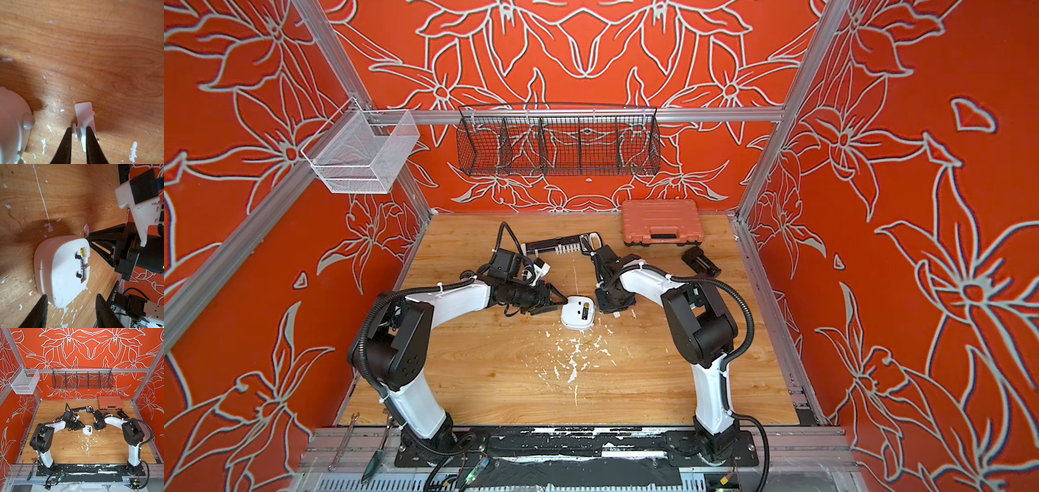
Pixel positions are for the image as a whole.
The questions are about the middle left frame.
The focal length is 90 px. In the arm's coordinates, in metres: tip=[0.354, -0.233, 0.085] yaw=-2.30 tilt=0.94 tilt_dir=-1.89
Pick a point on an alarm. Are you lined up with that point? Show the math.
Alarm: at (62, 269)
Where the gripper would land, going straight down: (54, 289)
Error right in the image ≈ 0.013 m
Error up in the image ≈ 0.018 m
Image right, in the arm's axes = (cos(yaw), sin(yaw)) = (cos(-2.30), sin(-2.30)) = (-0.666, -0.746)
Image up, in the arm's axes = (-sin(yaw), cos(yaw)) = (0.746, -0.666)
Move = error right · image right + error up · image up = 0.013 · (-0.666, -0.746) + 0.018 · (0.746, -0.666) = (0.005, -0.022) m
Goal = tip + move = (0.354, -0.233) + (0.005, -0.022) = (0.359, -0.255) m
Distance to move = √(0.005² + (-0.022)²) = 0.023 m
Lined up (within 0.02 m)? 0.023 ≥ 0.02, so no
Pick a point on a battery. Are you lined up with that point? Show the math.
Battery: at (82, 264)
Where the gripper would land, going straight down: (54, 289)
Error right in the image ≈ 0.059 m
Error up in the image ≈ 0.012 m
Image right, in the arm's axes = (cos(yaw), sin(yaw)) = (cos(-2.30), sin(-2.30)) = (-0.666, -0.746)
Image up, in the arm's axes = (-sin(yaw), cos(yaw)) = (0.746, -0.666)
Move = error right · image right + error up · image up = 0.059 · (-0.666, -0.746) + 0.012 · (0.746, -0.666) = (-0.030, -0.052) m
Goal = tip + move = (0.354, -0.233) + (-0.030, -0.052) = (0.324, -0.285) m
Distance to move = √((-0.030)² + (-0.052)²) = 0.060 m
Lined up (within 0.02 m)? 0.060 ≥ 0.02, so no
